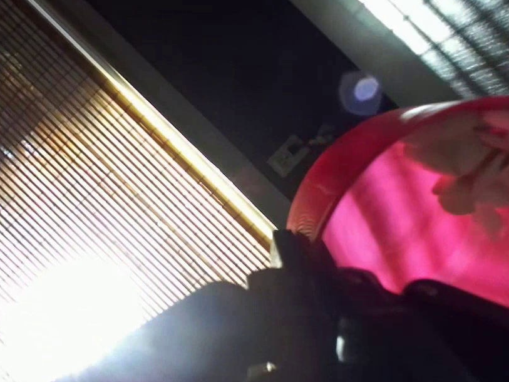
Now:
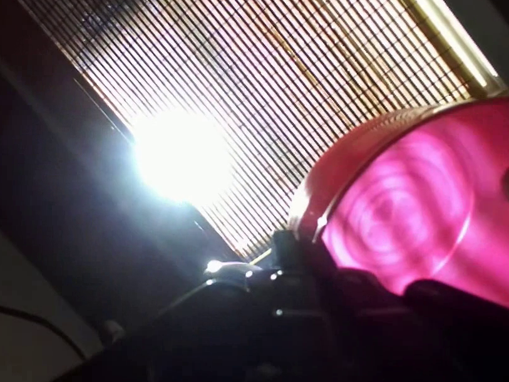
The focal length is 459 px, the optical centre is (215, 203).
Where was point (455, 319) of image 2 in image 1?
on the gripper
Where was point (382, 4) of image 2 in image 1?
[200, 203]
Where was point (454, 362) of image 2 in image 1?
on the gripper
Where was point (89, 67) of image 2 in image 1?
out of view
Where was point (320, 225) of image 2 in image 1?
moved
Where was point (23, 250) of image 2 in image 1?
out of view
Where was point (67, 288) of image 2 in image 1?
out of view
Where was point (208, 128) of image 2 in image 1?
[47, 333]
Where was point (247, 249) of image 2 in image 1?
out of view
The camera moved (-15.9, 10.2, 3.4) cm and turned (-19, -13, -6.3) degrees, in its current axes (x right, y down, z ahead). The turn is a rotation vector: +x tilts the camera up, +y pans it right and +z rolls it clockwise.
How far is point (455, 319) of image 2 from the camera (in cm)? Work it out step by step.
Match in image 1: it moves with the camera, so can't triangulate
Depth ≈ 11.1 cm
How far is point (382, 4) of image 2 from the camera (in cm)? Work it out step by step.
Match in image 1: (200, 203)
Lens distortion: small
Corrected for the turn = (200, 203) rotated by (19, 13, 6.3) degrees = (317, 47)
Parallax in x = 317 − 382 = -65 px
Pixels from centre = 317 − 215 = 102 px
Depth = (focal length × move right − pixels from centre × move ahead) / parallax = (459 × (-15.9) − 102 × 3.4) / (-65) = (-7298.1 − 346.8) / (-65) = -7644.9 / (-65) = 117.6 cm
